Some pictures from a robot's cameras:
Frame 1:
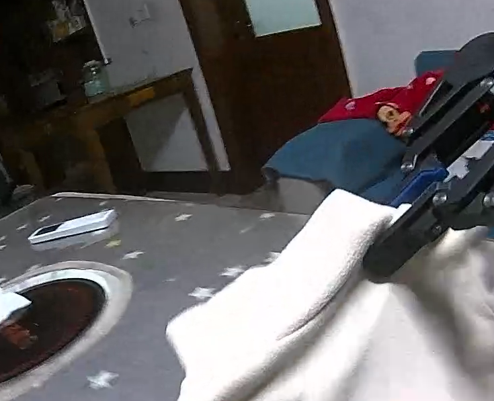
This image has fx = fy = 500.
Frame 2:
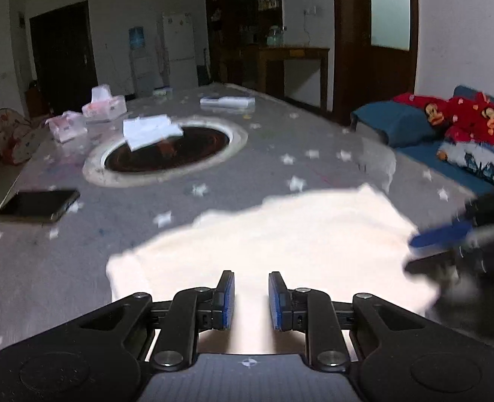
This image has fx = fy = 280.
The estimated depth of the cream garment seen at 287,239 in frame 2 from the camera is 23.0 centimeters.
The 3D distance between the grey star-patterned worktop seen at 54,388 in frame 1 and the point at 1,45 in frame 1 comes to 441.0 centimeters.
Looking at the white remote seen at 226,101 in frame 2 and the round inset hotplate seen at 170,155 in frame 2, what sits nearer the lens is the round inset hotplate.
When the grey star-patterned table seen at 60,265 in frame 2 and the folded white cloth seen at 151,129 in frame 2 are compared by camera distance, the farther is the folded white cloth.
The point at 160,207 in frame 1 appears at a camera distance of 80.2 centimeters.
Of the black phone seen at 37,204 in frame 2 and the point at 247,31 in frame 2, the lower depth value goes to the black phone seen at 37,204 in frame 2.
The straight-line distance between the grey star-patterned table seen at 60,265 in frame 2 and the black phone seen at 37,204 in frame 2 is 16.4 centimeters.
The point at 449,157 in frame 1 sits 23.7 centimeters from the camera.
